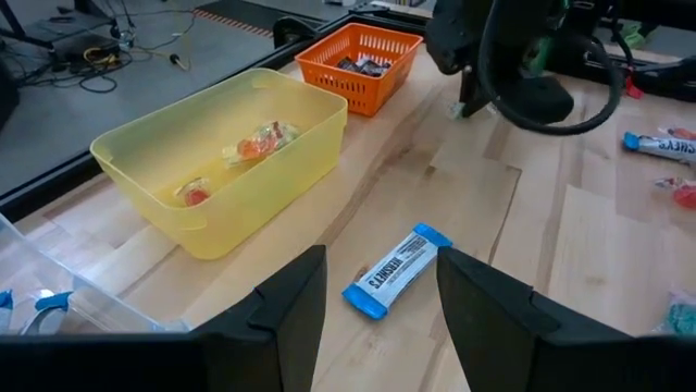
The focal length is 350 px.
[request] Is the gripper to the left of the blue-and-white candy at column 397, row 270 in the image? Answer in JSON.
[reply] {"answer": true}
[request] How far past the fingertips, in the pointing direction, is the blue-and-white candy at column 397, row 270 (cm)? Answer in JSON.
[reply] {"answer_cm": 12.6}
